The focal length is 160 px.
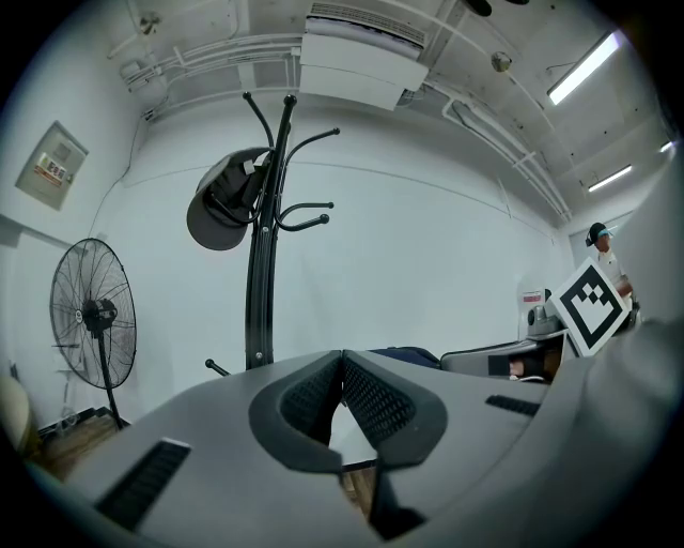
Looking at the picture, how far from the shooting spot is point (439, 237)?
3.817 feet

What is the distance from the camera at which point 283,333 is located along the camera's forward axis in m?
0.807

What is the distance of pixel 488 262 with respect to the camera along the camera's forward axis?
1.271 meters

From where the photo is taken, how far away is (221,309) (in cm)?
75.4

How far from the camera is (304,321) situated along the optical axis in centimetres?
84.1

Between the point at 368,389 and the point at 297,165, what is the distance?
4.216 feet

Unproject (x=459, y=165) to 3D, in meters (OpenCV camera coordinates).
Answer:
(1.378, -1.259, 1.449)

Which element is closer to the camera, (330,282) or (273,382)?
(273,382)

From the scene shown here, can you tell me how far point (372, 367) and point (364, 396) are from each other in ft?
0.061

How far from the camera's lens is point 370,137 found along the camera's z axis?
3.986ft

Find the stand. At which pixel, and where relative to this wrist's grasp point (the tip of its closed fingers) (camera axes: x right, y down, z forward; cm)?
[259,269], offset (-17.3, -6.0, 19.3)

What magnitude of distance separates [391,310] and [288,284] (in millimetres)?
637

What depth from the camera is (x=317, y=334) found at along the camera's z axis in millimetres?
845

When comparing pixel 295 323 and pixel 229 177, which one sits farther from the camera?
pixel 295 323

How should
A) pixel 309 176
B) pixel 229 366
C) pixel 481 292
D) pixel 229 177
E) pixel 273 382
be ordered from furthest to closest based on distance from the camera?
pixel 481 292 > pixel 309 176 > pixel 229 366 > pixel 229 177 > pixel 273 382

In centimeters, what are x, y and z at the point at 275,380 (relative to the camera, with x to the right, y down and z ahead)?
(-3.2, 5.3, 6.7)

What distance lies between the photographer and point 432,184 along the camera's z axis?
1.262m

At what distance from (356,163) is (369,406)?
1395mm
